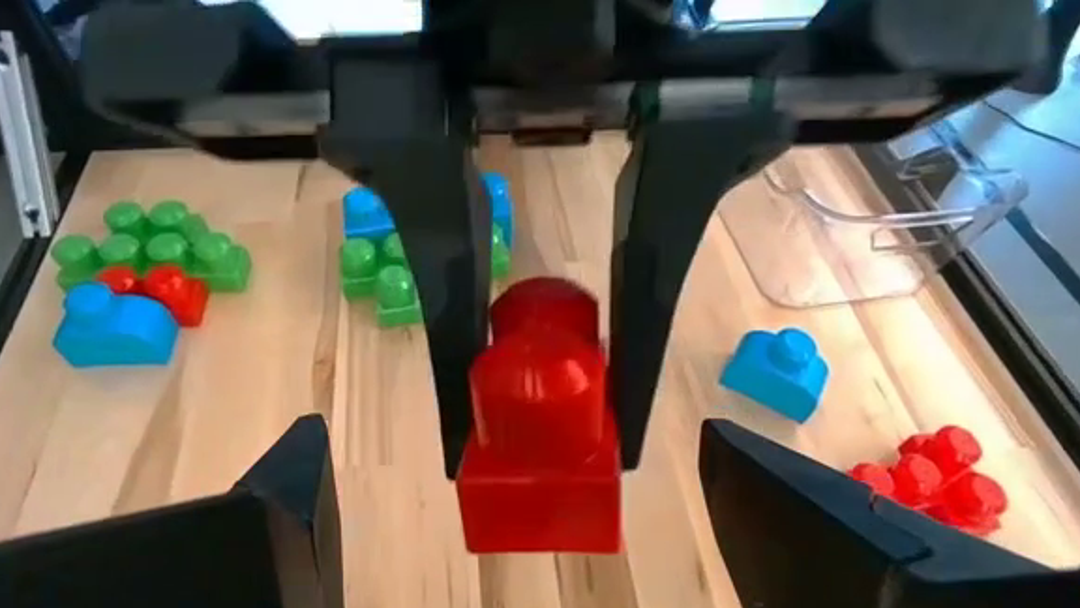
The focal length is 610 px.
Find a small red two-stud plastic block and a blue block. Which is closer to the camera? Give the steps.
Small red two-stud plastic block: at (537, 475), depth: about 11.3 cm
Blue block: at (775, 372), depth: about 39.8 cm
Depths: 11.3 < 39.8
Closer: small red two-stud plastic block
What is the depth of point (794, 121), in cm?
10.9
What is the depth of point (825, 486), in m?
0.07
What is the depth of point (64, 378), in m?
0.41
